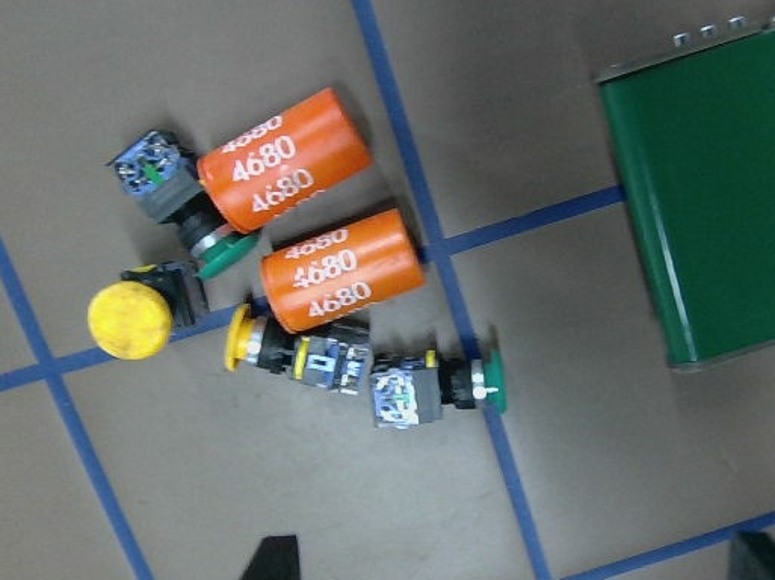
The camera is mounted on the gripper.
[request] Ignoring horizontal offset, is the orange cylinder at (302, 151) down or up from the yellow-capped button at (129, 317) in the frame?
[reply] up
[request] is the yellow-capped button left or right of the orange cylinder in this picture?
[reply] left
